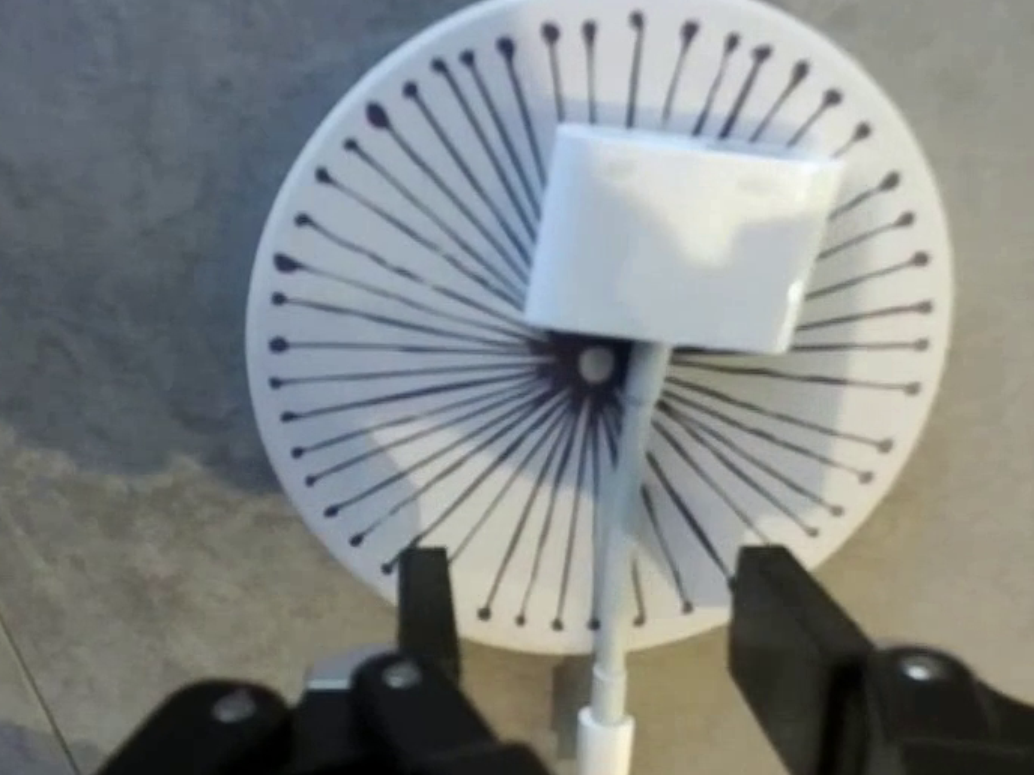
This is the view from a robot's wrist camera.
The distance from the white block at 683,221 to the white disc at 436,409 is 1.7 inches.
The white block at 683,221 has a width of 1.4 inches.
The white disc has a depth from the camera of 6.5 inches.
